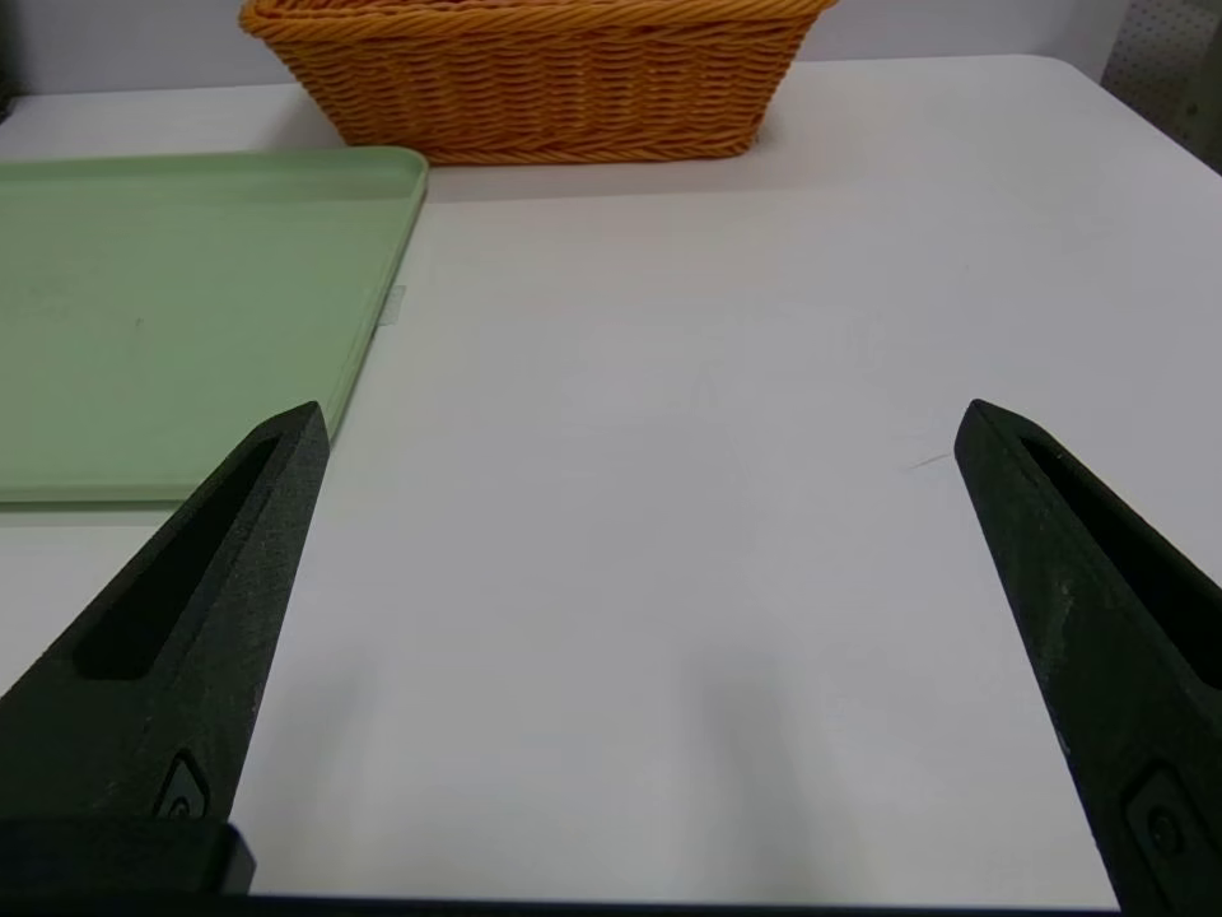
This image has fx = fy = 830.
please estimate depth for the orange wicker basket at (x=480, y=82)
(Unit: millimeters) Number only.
409
